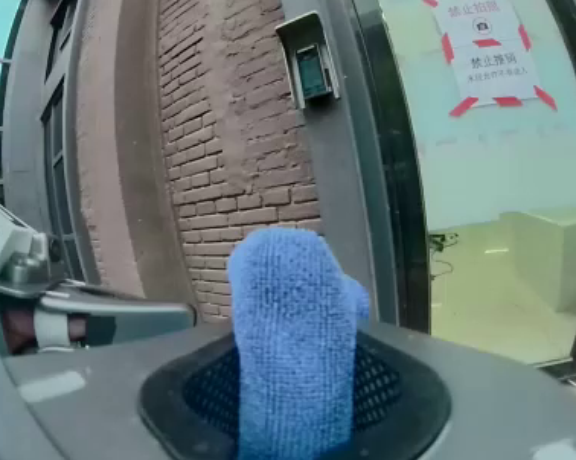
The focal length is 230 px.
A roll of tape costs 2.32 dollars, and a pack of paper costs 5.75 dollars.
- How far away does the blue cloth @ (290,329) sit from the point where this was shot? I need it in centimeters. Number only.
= 6.8
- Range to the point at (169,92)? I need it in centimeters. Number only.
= 96.9
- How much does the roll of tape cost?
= The roll of tape costs 2.32 dollars.
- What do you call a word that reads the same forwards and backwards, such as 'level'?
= A palindrome
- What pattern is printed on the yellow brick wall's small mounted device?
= The wall isn't yellow; it's brownish
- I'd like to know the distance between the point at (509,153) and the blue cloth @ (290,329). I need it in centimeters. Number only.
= 86.1
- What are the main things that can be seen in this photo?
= A fuzzy blue cloth-like object, a brick wall, a small wall-mounted device, a glass panel with paper signs, and part of some grey equipment are in view.
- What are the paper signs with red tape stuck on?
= The glass panel
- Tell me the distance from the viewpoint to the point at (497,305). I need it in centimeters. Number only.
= 63.6
